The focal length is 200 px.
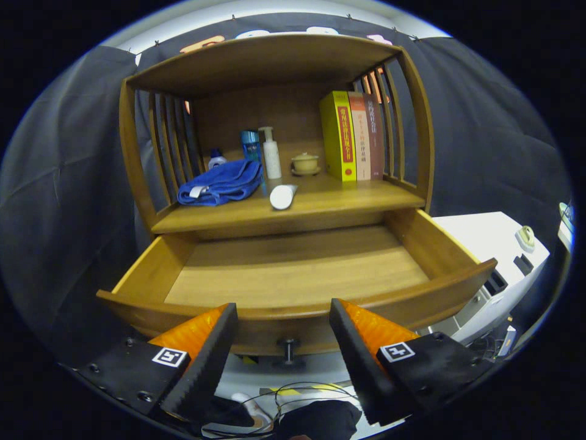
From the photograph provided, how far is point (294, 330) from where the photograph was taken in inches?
6.62

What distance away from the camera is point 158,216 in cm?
36.3

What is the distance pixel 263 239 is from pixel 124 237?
778mm

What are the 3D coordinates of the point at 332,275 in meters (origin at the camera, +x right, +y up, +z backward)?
(0.071, -0.110, -0.334)

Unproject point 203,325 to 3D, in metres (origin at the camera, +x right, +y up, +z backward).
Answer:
(-0.056, -0.077, -0.102)

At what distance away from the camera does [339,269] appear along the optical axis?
1.132 ft

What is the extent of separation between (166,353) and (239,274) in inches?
12.28

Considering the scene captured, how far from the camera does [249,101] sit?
1.716 feet

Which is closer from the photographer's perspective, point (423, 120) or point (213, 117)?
point (423, 120)

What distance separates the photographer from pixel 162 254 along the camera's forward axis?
13.02 inches

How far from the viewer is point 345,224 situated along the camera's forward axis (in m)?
0.47

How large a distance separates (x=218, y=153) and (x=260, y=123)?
172mm

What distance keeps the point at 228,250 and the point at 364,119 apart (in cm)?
48.6

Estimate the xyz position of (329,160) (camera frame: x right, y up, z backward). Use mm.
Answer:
(110, 201, -560)

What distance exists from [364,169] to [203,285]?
18.44 inches

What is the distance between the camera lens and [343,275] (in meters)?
0.33

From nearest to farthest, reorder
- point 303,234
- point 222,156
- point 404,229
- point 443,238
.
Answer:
point 443,238 → point 404,229 → point 303,234 → point 222,156

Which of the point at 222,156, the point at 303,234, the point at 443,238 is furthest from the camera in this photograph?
the point at 222,156

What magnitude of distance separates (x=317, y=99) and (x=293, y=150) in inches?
8.44

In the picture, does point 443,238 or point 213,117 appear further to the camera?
point 213,117

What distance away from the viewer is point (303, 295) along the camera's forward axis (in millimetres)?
299

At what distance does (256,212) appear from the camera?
0.35 meters

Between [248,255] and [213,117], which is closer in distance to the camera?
[248,255]
